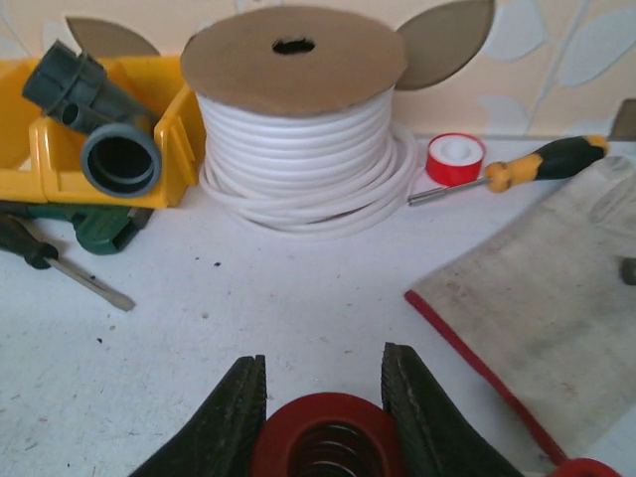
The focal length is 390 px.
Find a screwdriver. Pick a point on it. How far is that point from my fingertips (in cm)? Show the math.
Where the fingertips would meet: pixel (318, 370), depth ≈ 9.6 cm
Screwdriver: pixel (559, 159), depth ≈ 32.2 cm
Ahead = object depth − fingertip depth = 32.2 − 9.6 = 22.6 cm
Right of the fingertips ≈ 20.6 cm
Down from the fingertips ≈ -9.8 cm
Straight-line distance = √(ahead² + right² + down²) = √(22.6² + 20.6² + (-9.8)²) = 32.1 cm
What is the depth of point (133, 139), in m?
0.287
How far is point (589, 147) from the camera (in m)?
0.322
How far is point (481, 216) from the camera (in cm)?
32.3
